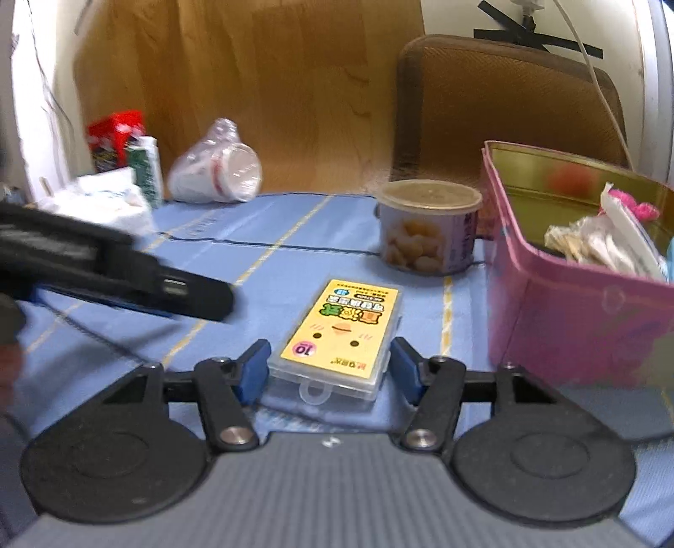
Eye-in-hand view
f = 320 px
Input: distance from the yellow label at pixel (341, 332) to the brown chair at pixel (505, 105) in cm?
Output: Approx. 39.1 cm.
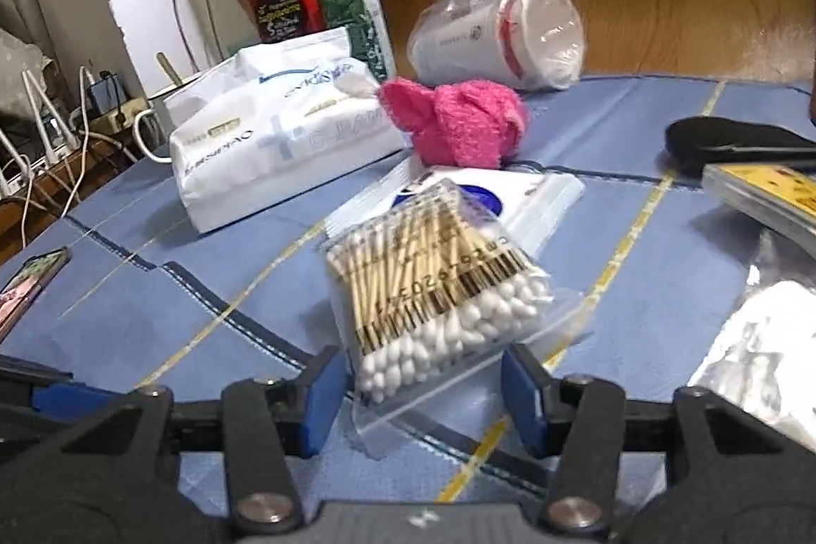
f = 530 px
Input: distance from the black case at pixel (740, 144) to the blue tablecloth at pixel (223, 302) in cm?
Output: Approx. 26.9 cm.
